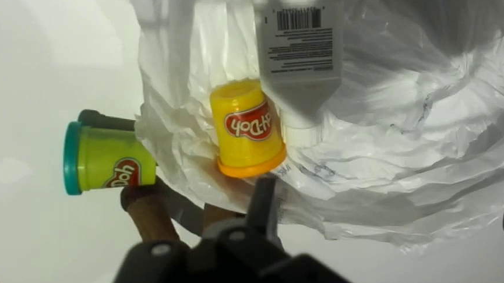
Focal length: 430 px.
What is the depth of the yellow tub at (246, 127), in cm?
29.8
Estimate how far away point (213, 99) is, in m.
0.291
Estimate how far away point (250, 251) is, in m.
0.108
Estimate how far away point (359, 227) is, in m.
0.352
